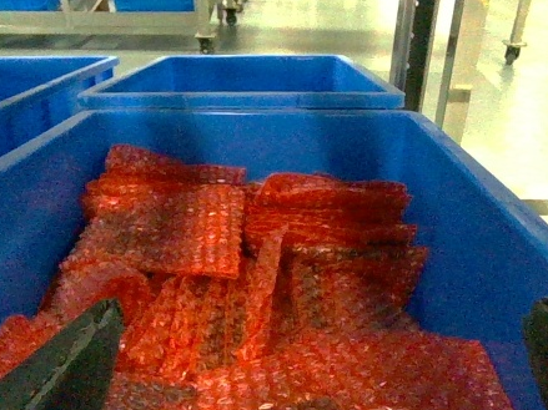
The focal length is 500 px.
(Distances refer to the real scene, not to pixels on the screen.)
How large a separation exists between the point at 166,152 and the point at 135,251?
166 millimetres

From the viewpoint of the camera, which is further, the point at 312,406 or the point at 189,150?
the point at 189,150

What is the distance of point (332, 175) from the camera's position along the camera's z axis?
0.537 m

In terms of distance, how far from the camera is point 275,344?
301 millimetres

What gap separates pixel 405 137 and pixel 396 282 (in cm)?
16.1

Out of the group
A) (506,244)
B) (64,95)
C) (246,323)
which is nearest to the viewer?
(506,244)

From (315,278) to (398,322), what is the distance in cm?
7.1

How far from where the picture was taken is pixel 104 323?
89mm

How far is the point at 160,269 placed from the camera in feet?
1.181

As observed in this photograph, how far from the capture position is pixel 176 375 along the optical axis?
0.891 feet

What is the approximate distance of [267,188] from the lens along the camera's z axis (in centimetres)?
43.4

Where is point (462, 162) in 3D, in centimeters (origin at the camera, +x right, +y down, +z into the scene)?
(13.6, -3.1, 36.0)

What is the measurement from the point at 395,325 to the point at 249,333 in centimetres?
12.8

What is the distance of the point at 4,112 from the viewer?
0.543m

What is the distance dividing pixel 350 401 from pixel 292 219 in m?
0.208

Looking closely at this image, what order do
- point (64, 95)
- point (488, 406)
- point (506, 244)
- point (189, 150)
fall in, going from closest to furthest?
point (488, 406) → point (506, 244) → point (189, 150) → point (64, 95)

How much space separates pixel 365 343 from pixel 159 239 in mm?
196

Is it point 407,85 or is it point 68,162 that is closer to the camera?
point 68,162

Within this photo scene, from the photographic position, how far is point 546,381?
94 millimetres

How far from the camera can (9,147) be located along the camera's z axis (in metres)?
0.559

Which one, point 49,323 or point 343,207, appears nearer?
point 49,323

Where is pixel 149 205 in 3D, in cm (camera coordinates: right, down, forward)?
(-10.9, 0.0, 44.0)

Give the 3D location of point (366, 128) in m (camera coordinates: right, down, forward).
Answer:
(0.095, -0.079, 0.519)
